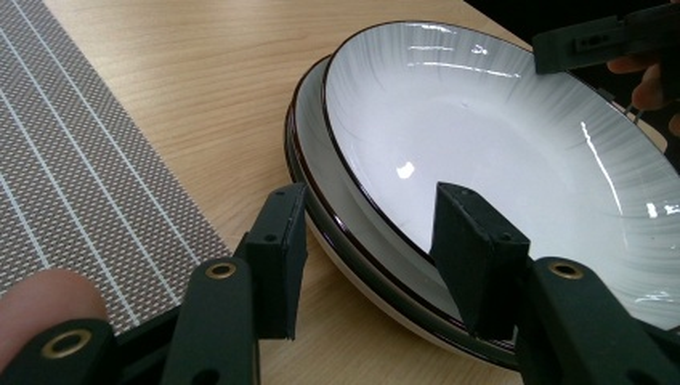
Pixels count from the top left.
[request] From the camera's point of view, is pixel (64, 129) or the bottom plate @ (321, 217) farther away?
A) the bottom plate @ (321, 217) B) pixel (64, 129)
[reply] B
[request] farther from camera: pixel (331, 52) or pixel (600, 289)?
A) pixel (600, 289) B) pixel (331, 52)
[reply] B
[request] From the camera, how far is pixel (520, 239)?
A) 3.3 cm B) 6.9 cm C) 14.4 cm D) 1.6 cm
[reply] B
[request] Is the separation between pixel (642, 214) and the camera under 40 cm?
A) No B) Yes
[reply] B
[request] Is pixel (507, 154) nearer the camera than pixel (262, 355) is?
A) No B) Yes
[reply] A
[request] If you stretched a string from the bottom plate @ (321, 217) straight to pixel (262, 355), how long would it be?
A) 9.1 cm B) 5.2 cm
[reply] B
